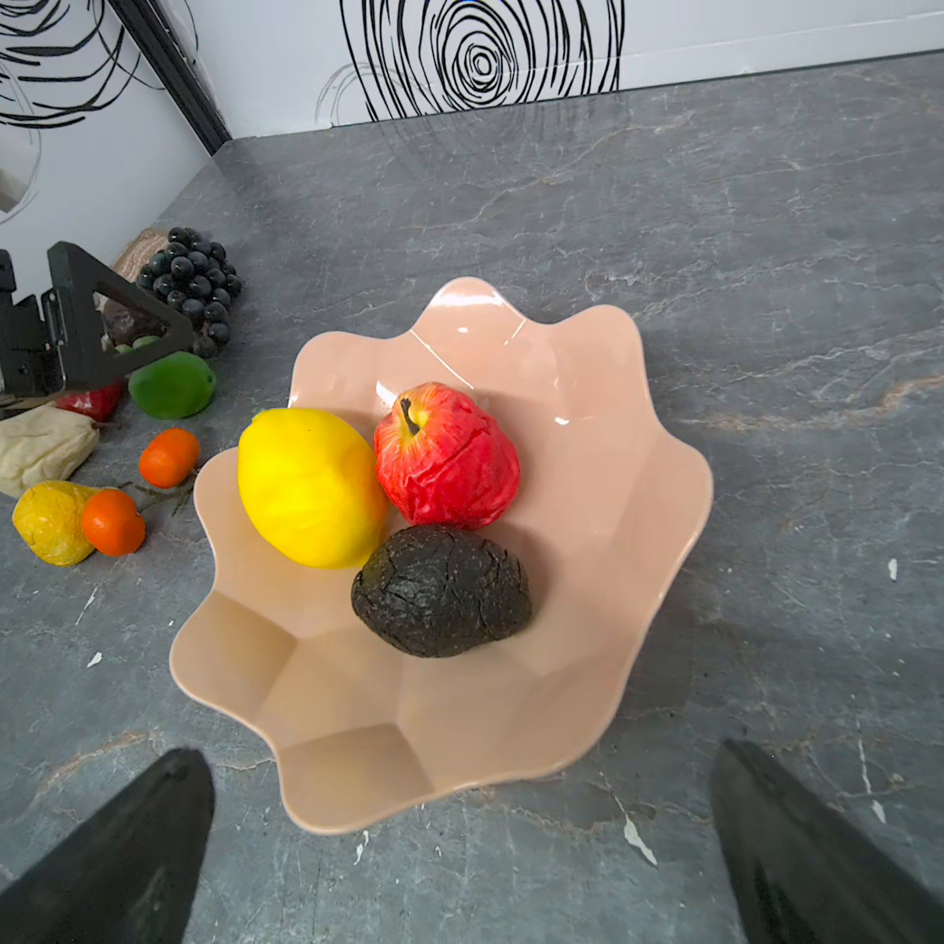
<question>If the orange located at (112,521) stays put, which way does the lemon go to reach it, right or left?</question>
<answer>Left.</answer>
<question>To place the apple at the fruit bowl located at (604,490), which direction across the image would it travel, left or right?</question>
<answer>Right.</answer>
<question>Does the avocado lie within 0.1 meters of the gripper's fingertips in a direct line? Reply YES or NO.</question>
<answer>NO.</answer>
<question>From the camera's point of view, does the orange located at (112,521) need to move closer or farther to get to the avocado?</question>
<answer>Closer.</answer>
